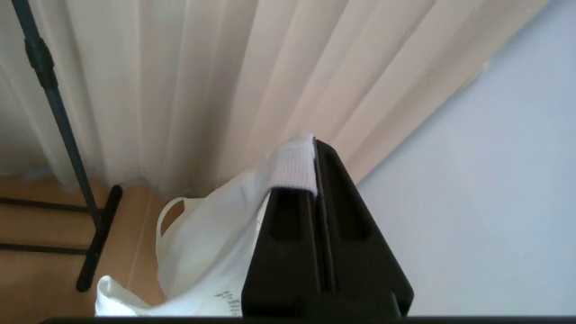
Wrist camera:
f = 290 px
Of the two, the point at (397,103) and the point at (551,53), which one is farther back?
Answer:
The point at (397,103)
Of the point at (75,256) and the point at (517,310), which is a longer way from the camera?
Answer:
The point at (75,256)
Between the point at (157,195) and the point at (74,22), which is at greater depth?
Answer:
The point at (157,195)
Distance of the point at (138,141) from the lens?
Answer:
108.8 centimeters
